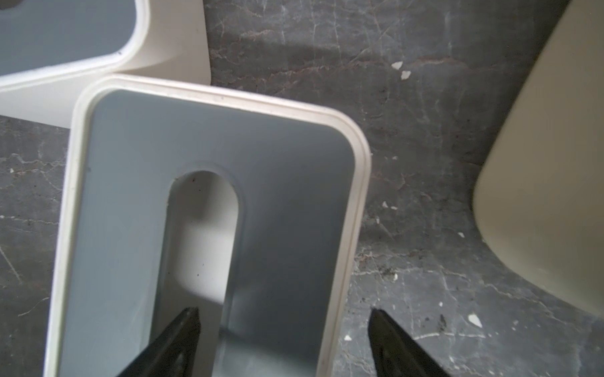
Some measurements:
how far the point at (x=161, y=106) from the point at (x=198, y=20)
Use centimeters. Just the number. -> 7.4
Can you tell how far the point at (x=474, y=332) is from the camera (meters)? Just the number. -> 0.143
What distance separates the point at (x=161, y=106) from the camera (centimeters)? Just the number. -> 8.9
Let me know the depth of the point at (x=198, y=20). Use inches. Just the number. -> 5.1
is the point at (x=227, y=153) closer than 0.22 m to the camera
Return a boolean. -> true
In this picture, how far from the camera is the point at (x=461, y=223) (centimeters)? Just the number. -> 14.1
